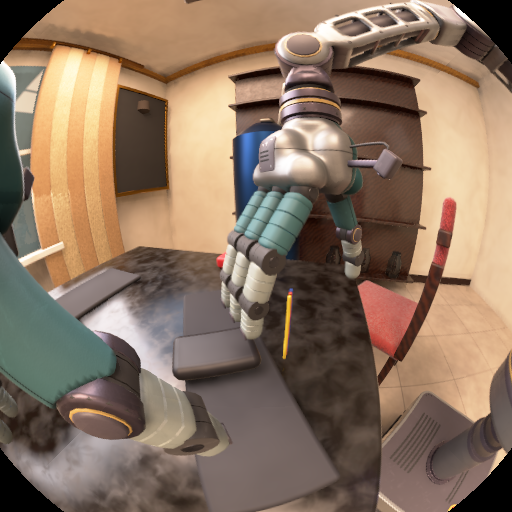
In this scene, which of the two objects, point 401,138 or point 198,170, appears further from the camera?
point 198,170

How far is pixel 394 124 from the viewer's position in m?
1.231

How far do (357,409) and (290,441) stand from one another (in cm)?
11.2

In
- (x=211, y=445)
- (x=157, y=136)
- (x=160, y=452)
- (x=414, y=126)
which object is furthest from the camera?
(x=157, y=136)

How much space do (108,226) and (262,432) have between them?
2119mm

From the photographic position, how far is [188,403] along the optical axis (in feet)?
0.239

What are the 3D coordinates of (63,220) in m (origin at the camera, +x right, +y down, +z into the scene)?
(-1.666, -0.307, 1.053)

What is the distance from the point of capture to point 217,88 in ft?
5.967

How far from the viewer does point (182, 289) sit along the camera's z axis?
0.535 meters

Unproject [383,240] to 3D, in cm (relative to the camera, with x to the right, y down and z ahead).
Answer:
(132.0, -16.0, 169.3)

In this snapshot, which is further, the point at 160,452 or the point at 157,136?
the point at 157,136

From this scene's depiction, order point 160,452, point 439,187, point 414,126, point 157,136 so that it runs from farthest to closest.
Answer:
1. point 157,136
2. point 439,187
3. point 414,126
4. point 160,452

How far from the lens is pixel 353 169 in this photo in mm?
183

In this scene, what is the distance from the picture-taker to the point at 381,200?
5.150ft

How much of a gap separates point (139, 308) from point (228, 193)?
2098mm

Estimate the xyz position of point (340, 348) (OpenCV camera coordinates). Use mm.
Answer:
(158, 173, 309)

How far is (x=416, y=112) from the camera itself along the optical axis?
1029mm

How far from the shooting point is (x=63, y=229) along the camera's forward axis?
3.493 feet

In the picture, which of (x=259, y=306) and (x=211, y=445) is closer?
(x=211, y=445)

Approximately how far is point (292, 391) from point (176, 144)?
9.747 ft

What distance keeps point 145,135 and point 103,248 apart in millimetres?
1468

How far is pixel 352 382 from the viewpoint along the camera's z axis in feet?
0.770

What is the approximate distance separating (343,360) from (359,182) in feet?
0.948
